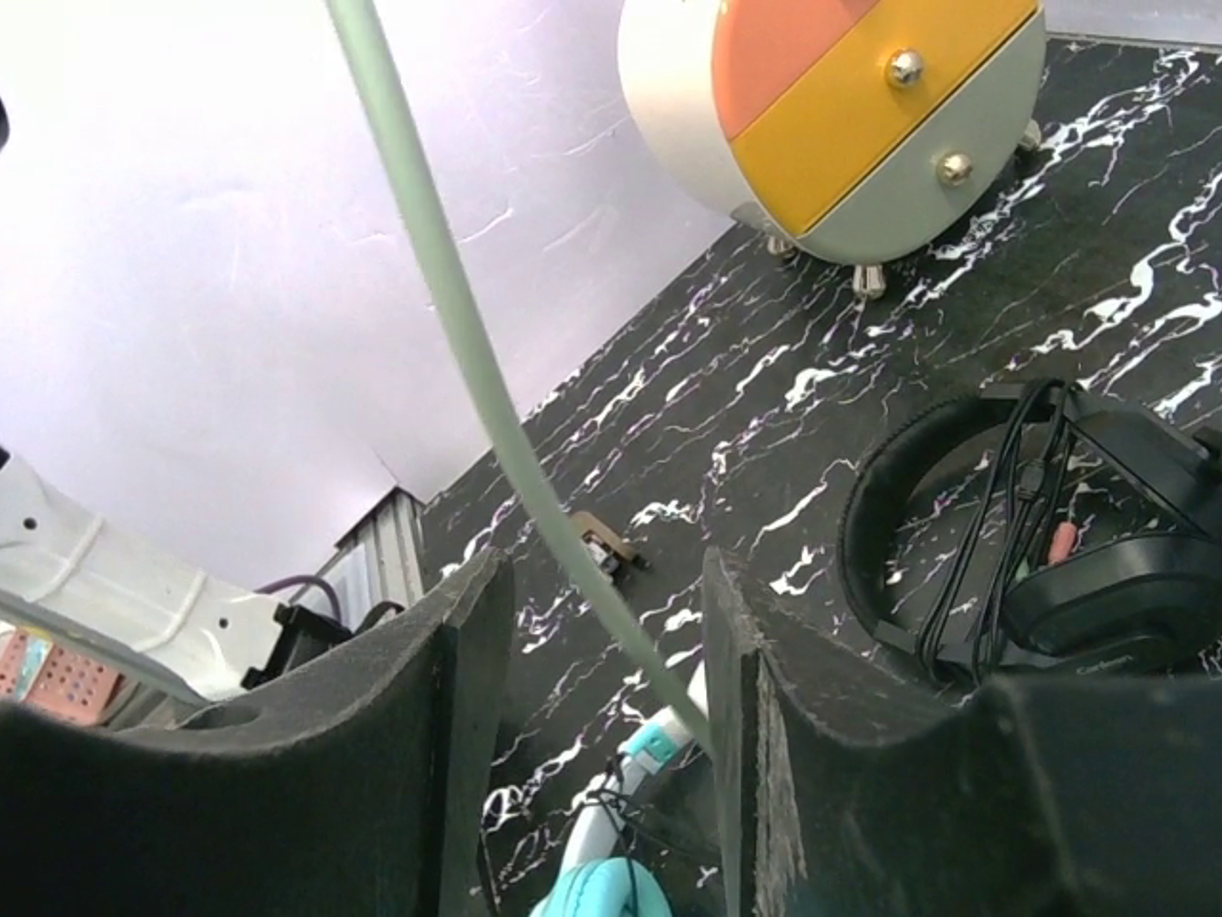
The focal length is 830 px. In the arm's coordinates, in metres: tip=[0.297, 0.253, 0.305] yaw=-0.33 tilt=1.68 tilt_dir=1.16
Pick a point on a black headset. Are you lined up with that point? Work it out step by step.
Black headset: pixel (1119, 610)
Where the gripper would land, going straight down: below the picture
Gap right in the picture ≈ 0.076 m
Gap up in the picture ≈ 0.097 m
Picture right, in the arm's axes = (cos(yaw), sin(yaw)) = (cos(-0.33), sin(-0.33)) = (0.946, -0.324)
Picture up, in the arm's axes = (-sin(yaw), cos(yaw)) = (0.324, 0.946)
Move = gap right × picture right + gap up × picture up = 0.076 × (0.946, -0.324) + 0.097 × (0.324, 0.946) = (0.103, 0.067) m
Goal = tip + move = (0.297, 0.253) + (0.103, 0.067) = (0.400, 0.320) m
Length of the move = √(0.103² + 0.067²) = 0.123 m
Lined up (within 0.02 m)? 0.123 ≥ 0.02, so no
